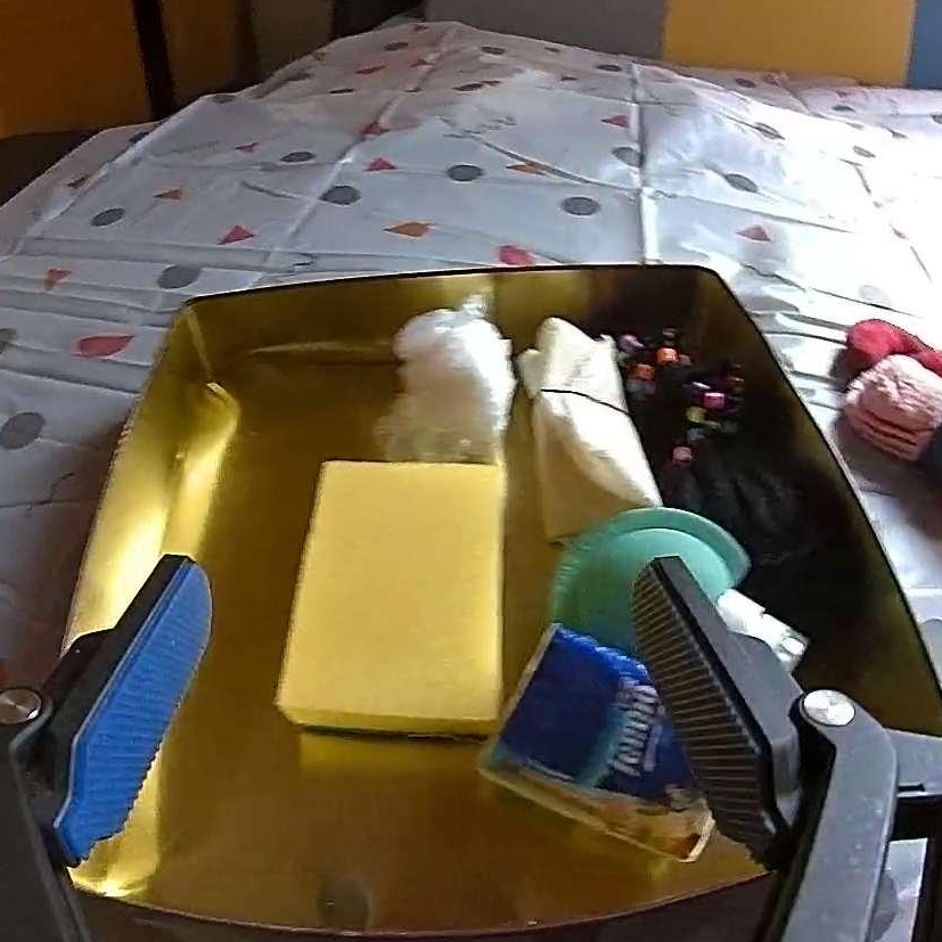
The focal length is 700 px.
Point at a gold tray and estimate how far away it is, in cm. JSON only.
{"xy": [273, 824], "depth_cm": 19.5}
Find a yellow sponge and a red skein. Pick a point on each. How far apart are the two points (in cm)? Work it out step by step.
Yellow sponge: pixel (393, 623), depth ~ 22.2 cm
Red skein: pixel (875, 341), depth ~ 34.1 cm
Offset in the image plane ~ 28.9 cm
Depth offset = 34.1 - 22.2 = 11.9 cm
Total distance = sqrt(offset in the image plane**2 + depth offset**2) = sqrt(28.9**2 + 11.9**2) = 31.3 cm
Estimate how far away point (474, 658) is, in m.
0.212
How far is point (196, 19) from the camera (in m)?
1.186
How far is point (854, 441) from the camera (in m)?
0.312
